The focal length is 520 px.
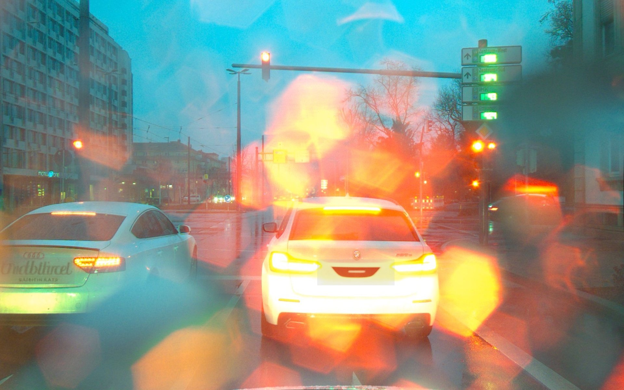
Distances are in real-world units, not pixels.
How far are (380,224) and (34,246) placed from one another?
3301mm

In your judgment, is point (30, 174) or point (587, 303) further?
point (30, 174)

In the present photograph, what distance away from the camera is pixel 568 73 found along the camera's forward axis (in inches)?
612

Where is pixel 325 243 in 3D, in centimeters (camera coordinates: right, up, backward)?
(8, -46, -489)

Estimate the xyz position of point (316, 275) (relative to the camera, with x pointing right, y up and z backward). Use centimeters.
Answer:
(-1, -73, -485)

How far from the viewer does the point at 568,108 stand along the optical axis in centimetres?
1564

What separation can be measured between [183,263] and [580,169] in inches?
505

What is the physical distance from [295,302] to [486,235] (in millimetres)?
1847

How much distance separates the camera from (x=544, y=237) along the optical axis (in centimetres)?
1596

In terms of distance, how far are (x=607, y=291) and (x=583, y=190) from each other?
11045mm

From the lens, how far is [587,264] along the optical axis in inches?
432

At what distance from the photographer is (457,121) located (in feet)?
54.4

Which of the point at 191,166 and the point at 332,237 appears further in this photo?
the point at 191,166

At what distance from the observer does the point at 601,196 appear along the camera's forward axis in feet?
56.5

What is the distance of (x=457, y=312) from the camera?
15.7ft

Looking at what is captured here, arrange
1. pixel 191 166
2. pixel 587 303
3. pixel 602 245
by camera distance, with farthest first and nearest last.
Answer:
pixel 191 166
pixel 602 245
pixel 587 303

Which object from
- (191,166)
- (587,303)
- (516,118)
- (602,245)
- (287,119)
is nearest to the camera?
(587,303)

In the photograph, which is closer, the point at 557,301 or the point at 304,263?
the point at 304,263

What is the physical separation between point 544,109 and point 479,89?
6.52ft

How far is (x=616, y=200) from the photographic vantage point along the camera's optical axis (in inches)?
645

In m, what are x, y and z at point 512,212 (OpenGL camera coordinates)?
(9.45, -0.94, -25.35)

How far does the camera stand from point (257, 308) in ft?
15.9

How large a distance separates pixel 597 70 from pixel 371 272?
1586cm
